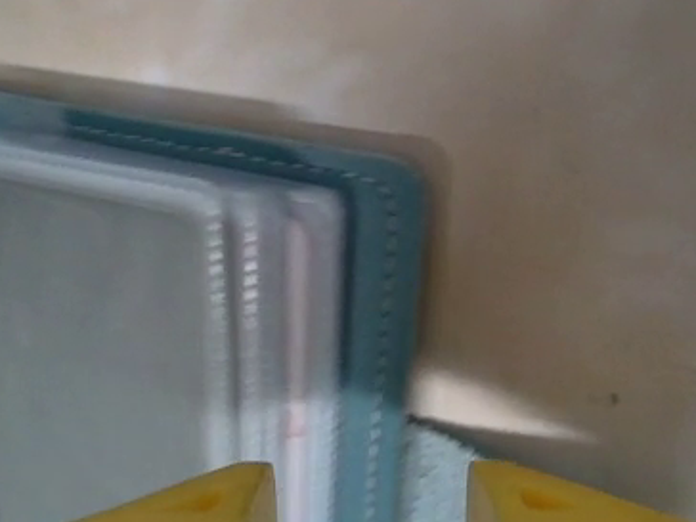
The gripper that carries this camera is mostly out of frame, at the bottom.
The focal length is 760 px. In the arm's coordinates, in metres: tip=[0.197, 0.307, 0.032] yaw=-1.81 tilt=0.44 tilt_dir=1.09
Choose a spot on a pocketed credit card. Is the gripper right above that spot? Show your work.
Pocketed credit card: pixel (83, 358)
Where the gripper would land: (428, 408)
Gap right in the image ≈ -0.049 m
Gap up in the image ≈ 0.006 m
Image right, in the arm's axes = (cos(yaw), sin(yaw)) = (cos(-1.81), sin(-1.81)) = (-0.237, -0.972)
Image up, in the arm's axes = (-sin(yaw), cos(yaw)) = (0.972, -0.237)
Move = gap right * image right + gap up * image up = -0.049 * (-0.237, -0.972) + 0.006 * (0.972, -0.237) = (0.017, 0.046) m
Target = tip + move = (0.197, 0.307) + (0.017, 0.046) = (0.214, 0.353) m
Distance to move = sqrt(0.017^2 + 0.046^2) = 0.049 m
Lined up (within 0.02 m)? 0.049 >= 0.02, so no
